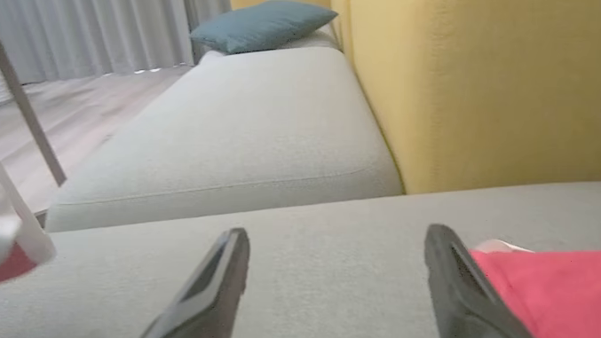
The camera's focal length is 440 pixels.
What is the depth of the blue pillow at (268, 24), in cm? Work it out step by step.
Physical span ≈ 52.8 cm
Opposite edges: (201, 43), (327, 9)
Span in the image = √((327 − 201)² + (43 − 9)²) = 131 px
Distance = focal length × physical span ÷ span in the image = 440 × 52.8 ÷ 131 = 177.3 cm
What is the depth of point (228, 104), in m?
0.923
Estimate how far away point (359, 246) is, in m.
0.393
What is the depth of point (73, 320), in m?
0.336
